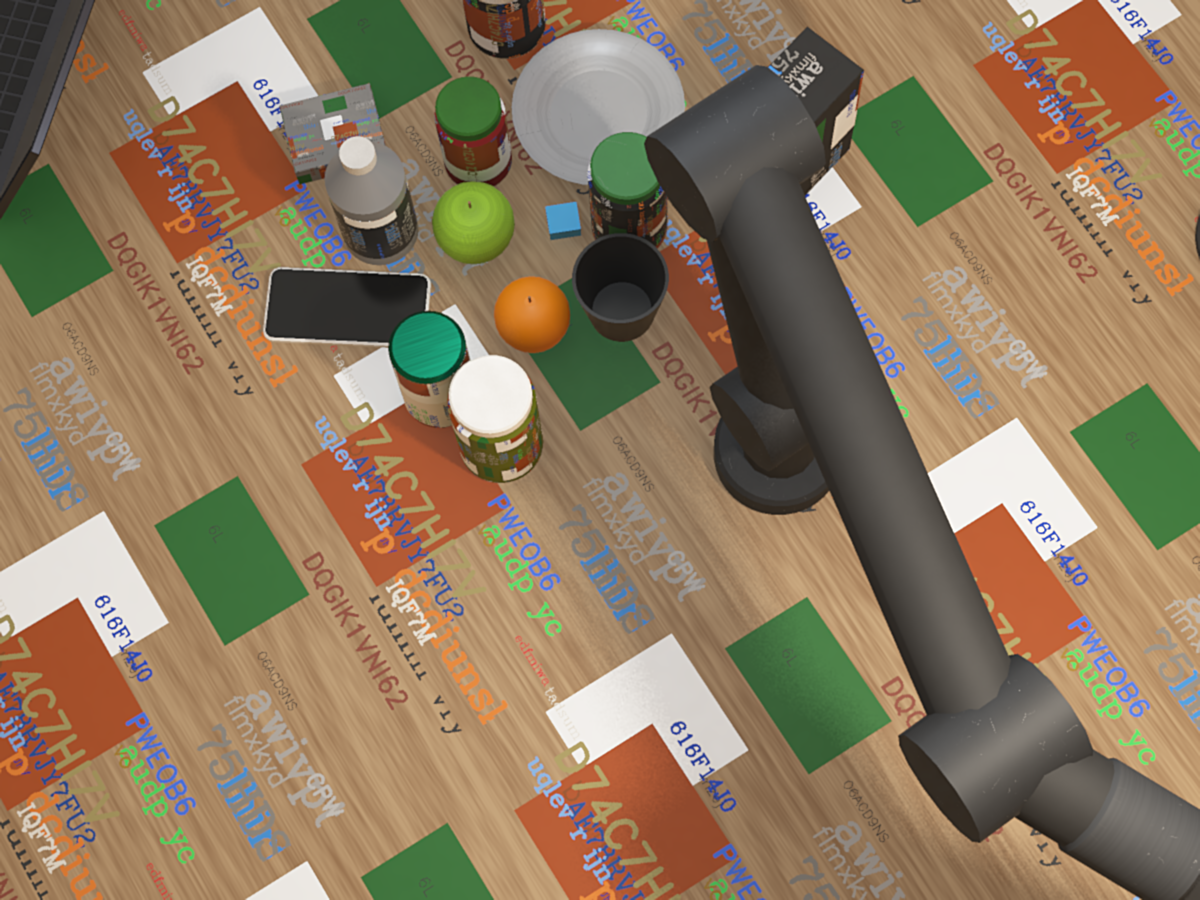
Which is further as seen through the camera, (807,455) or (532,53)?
(532,53)

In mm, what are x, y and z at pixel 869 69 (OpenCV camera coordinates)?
(251, -355, 2029)

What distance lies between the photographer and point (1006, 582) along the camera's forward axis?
1.87 metres

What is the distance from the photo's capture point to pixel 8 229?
200.3 centimetres

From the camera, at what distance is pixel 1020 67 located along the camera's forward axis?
2025 mm

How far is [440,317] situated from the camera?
1.83 metres

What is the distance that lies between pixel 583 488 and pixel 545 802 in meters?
0.28

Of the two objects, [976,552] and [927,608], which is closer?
[927,608]

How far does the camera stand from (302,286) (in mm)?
1968

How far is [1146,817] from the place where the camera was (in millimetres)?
1394

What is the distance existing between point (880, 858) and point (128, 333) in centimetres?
81.1

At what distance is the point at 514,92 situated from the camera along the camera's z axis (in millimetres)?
2011

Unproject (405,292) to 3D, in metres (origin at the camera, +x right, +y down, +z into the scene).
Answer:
(-0.176, -0.142, 1.963)

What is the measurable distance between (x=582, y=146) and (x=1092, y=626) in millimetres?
632

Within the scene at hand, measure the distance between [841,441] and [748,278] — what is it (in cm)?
13.0

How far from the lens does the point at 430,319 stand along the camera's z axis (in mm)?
1832

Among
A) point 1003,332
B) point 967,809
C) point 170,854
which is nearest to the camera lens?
point 967,809

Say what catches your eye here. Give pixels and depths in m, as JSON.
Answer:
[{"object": "jar", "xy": [626, 190], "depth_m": 1.852}, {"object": "block", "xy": [563, 221], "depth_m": 1.973}]
